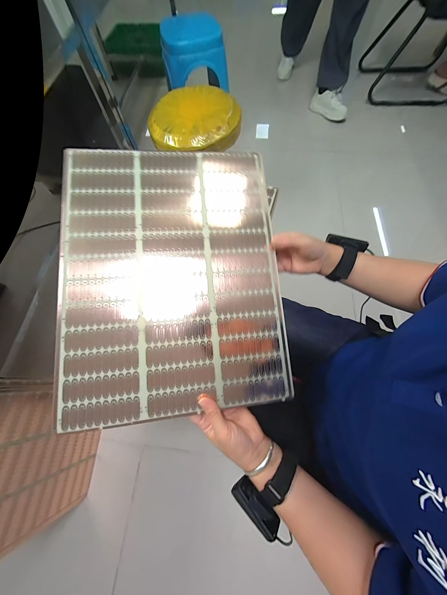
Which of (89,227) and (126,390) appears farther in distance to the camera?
(89,227)

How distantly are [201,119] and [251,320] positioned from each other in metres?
0.706

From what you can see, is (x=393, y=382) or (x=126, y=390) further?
(x=126, y=390)

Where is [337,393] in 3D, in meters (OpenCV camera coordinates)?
(0.193, 0.162, 0.353)

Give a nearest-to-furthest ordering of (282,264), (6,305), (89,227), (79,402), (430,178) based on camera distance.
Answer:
1. (79,402)
2. (89,227)
3. (282,264)
4. (6,305)
5. (430,178)

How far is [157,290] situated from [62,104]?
3.026 feet

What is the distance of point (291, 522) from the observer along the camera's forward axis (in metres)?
0.264

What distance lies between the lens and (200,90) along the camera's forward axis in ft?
2.346

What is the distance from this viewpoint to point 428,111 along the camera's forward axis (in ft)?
4.543

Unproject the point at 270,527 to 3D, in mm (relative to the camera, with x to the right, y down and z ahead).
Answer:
(62, 304, 275)

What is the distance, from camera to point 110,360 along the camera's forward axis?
11.98 inches

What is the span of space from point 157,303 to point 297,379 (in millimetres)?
334

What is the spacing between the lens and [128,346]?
311mm

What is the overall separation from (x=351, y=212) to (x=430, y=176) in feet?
1.770

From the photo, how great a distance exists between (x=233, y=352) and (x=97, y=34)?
7.707ft

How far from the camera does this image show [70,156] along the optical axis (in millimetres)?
349

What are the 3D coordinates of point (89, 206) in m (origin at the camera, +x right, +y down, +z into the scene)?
(-0.219, -0.148, 0.340)

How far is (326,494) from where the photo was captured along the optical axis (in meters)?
0.282

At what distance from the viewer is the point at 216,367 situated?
325mm

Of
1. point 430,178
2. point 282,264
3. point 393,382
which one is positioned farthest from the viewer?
point 430,178

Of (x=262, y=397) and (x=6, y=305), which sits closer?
(x=262, y=397)

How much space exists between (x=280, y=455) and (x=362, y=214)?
2223 millimetres

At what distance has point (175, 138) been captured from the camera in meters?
0.651
